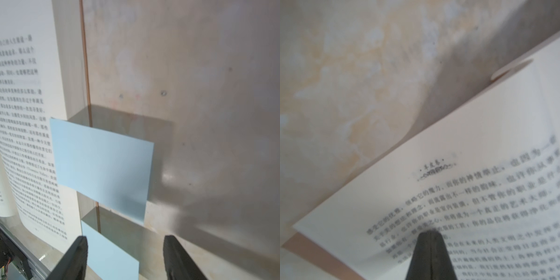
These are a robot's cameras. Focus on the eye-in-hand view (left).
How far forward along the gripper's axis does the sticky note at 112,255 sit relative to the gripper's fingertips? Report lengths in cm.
1.9cm from the fingertips.
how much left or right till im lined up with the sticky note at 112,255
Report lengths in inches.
Should be 0.6in to the left.
